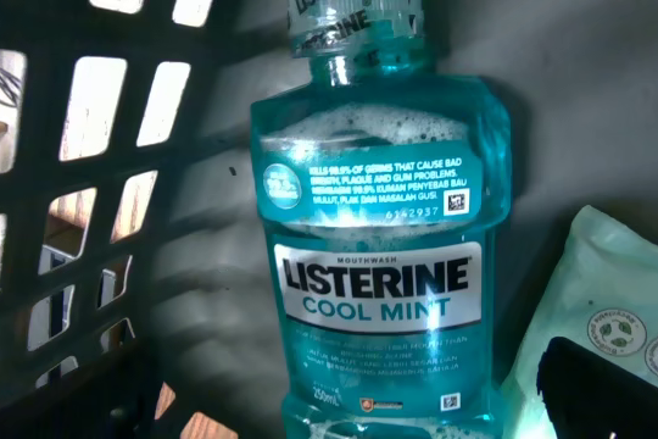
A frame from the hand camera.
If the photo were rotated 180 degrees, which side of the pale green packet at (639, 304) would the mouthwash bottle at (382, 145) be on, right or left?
Right
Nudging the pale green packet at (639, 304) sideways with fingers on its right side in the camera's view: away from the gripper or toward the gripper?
Toward the gripper
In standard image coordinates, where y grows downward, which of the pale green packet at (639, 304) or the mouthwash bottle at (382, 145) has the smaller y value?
The mouthwash bottle
